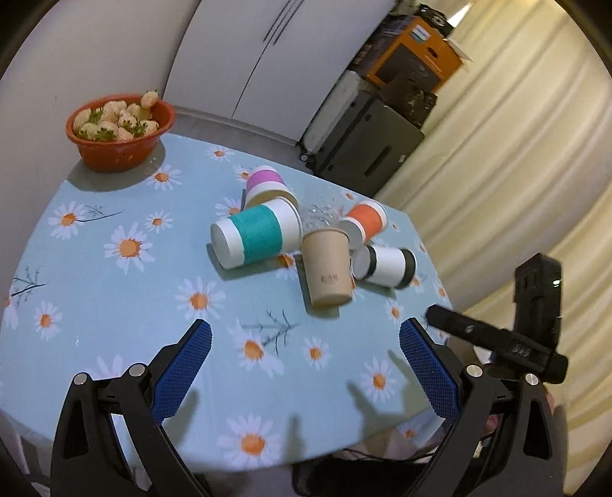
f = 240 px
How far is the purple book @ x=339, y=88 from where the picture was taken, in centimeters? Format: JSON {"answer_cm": null}
Looking at this photo, what's the depth of point x=394, y=325, in centimeters? Format: JSON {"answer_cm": 35.7}
Does point x=354, y=108 sit beyond the 60cm mark from the camera? Format: JSON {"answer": true}
Locate the table with one point. Format: JSON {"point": [114, 290]}
